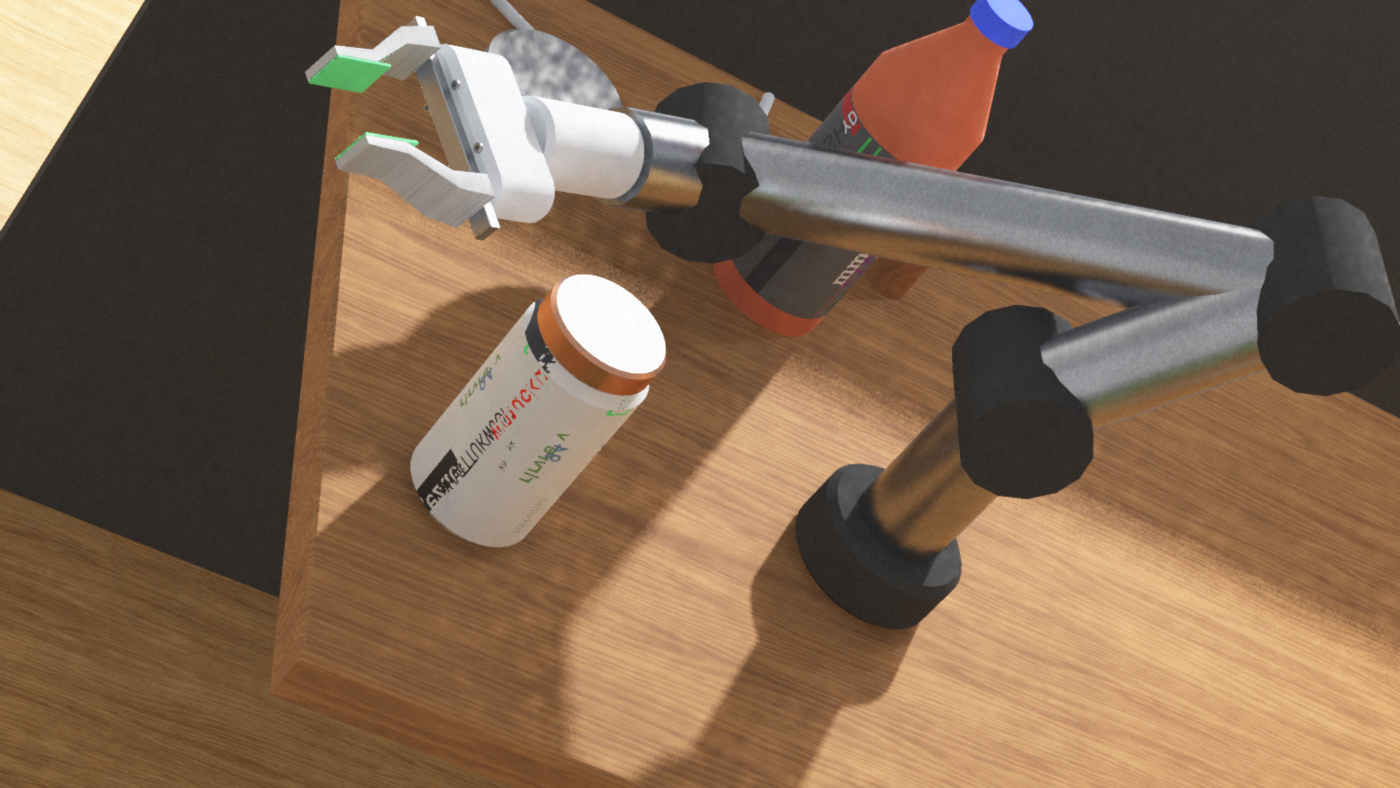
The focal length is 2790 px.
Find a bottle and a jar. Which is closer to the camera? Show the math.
Bottle: at (890, 120), depth ~ 142.0 cm
Jar: at (538, 410), depth ~ 119.4 cm
Compare the depths: 119.4 < 142.0
Answer: jar
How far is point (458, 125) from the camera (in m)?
1.27
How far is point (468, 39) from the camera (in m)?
1.52
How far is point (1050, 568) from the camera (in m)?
1.51
